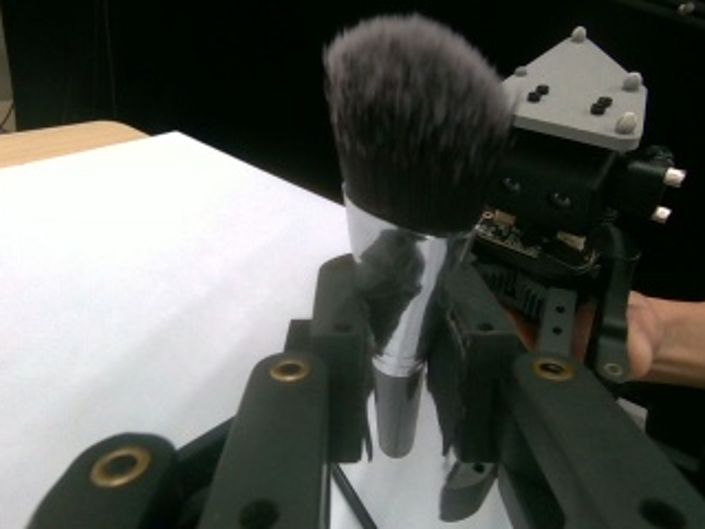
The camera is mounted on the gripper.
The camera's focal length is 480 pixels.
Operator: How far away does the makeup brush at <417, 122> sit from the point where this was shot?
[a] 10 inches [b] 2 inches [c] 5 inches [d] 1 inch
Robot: [b] 2 inches
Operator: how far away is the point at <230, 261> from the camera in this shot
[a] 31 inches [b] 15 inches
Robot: [b] 15 inches
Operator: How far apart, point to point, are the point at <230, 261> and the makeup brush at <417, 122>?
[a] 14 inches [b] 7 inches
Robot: [a] 14 inches
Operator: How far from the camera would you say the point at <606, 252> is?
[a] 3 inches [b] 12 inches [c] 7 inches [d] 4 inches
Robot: [c] 7 inches
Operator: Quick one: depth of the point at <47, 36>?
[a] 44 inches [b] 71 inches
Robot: [a] 44 inches
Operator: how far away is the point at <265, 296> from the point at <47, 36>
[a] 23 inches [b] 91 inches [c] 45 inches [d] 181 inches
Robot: [c] 45 inches
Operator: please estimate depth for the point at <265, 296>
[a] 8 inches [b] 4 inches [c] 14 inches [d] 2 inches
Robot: [c] 14 inches
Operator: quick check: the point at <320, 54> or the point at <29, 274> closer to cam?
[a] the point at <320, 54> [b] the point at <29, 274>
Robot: [b] the point at <29, 274>
